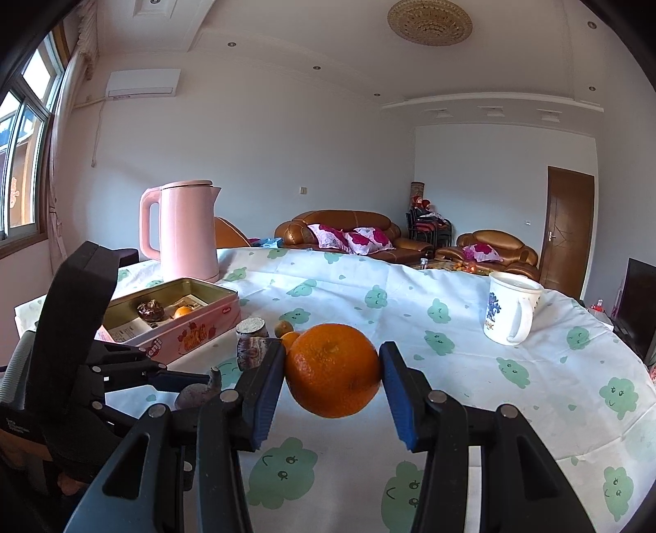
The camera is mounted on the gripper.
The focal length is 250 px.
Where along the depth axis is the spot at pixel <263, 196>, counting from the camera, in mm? 2735 millimeters
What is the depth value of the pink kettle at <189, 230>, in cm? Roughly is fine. 46 centimeters
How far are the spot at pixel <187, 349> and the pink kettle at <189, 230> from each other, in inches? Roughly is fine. 12 inches
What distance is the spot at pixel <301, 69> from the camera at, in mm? 2455 millimeters
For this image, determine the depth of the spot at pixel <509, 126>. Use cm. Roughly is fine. 282 centimeters
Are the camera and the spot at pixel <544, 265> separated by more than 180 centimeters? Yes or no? Yes
